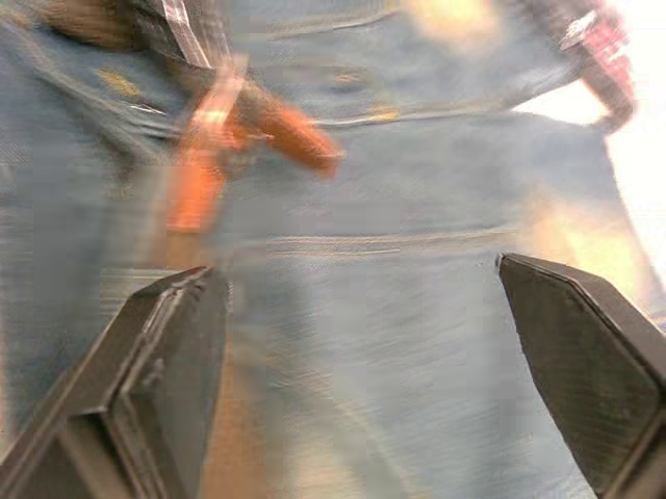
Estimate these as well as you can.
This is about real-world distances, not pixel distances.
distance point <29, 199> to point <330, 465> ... 15.4 cm.
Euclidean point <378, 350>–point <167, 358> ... 14.4 cm.
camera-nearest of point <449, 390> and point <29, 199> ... Point <29, 199>.
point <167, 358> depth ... 6.4 cm.
